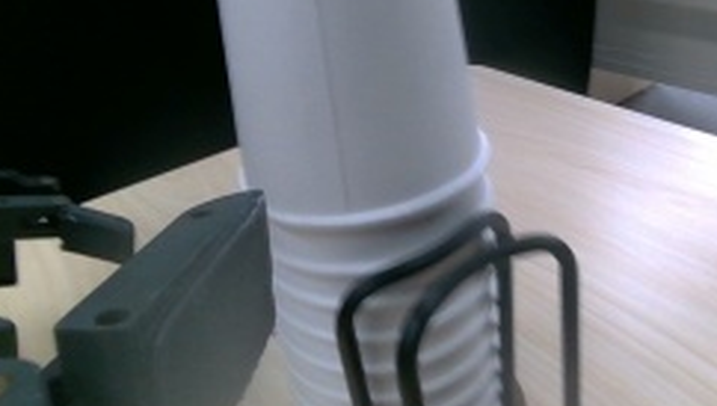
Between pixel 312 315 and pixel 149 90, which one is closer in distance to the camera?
pixel 312 315

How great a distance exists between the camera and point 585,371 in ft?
1.009

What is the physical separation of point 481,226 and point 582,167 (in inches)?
11.96

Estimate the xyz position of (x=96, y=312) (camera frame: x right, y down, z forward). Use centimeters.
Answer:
(-2.5, 1.1, 6.8)

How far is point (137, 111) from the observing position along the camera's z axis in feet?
3.503

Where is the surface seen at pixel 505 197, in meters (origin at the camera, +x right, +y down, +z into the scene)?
(0.108, -0.004, 0.460)

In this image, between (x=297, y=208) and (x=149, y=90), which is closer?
(x=297, y=208)

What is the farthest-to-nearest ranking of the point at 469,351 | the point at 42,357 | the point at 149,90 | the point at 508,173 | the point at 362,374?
the point at 149,90
the point at 508,173
the point at 42,357
the point at 469,351
the point at 362,374

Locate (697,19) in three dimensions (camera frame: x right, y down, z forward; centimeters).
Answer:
(79.8, -43.5, 139.9)

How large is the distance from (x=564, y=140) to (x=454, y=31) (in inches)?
14.07

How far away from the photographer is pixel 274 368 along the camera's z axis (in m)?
0.353

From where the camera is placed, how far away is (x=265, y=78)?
0.608 ft

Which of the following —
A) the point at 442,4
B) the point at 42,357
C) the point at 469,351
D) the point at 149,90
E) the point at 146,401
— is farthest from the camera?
the point at 149,90

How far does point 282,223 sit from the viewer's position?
0.677 ft

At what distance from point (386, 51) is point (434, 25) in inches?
0.70

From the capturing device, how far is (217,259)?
82 millimetres

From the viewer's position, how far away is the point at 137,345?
0.215 feet

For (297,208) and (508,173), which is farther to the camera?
(508,173)

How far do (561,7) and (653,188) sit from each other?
40.32 inches

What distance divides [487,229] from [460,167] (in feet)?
0.076

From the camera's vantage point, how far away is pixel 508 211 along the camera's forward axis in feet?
1.457

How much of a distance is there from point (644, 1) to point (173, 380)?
66.09 inches

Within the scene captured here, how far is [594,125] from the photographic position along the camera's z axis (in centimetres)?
53.8
